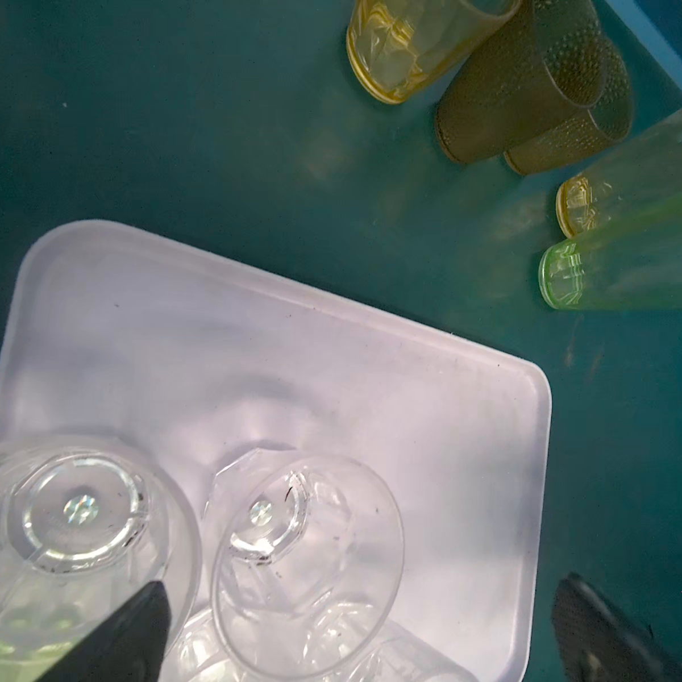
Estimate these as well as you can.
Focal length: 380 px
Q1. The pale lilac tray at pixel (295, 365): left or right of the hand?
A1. left

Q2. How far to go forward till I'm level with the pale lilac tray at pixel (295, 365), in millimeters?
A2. approximately 154mm

